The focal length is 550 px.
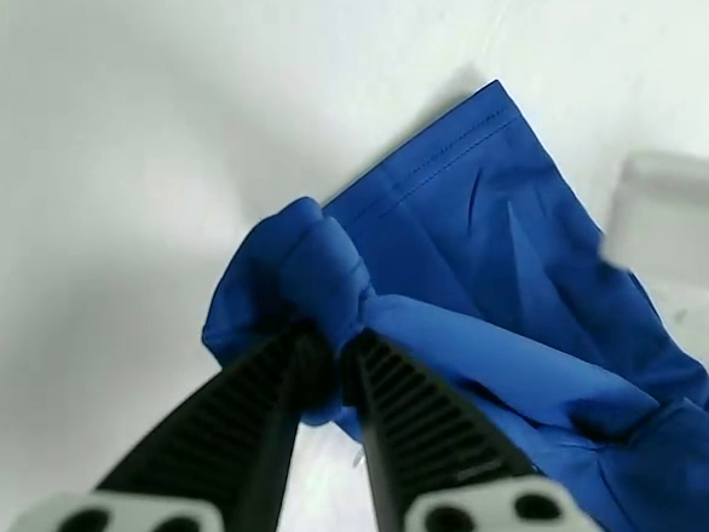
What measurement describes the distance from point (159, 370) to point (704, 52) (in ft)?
0.98

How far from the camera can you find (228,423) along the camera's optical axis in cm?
9.6

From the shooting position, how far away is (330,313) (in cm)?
13.2

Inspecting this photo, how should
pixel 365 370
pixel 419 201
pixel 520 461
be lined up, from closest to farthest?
pixel 520 461 < pixel 365 370 < pixel 419 201

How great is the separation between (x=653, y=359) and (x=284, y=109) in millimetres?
206

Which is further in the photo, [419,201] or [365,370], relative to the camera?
[419,201]

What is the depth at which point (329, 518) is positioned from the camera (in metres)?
0.26

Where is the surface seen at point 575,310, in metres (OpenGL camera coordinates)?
(0.102, -0.020, -0.254)

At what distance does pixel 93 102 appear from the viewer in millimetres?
256

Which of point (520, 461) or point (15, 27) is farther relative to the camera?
point (15, 27)

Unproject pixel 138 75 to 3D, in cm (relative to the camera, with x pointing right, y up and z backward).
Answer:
(-10.1, 8.9, -25.6)

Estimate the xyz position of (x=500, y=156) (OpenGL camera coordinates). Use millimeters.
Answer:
(68, 51, -254)

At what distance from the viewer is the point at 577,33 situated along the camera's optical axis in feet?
0.83

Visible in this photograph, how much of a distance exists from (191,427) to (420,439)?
3.9 centimetres

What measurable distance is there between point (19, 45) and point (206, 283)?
0.14m

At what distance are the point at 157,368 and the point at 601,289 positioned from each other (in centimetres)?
21.1

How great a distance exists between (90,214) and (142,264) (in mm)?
34

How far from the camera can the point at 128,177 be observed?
0.845ft

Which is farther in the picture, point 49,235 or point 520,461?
point 49,235

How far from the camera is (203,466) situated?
87mm

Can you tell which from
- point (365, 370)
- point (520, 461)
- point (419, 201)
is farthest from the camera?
point (419, 201)

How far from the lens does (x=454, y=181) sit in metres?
0.25

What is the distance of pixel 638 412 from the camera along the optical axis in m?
0.24
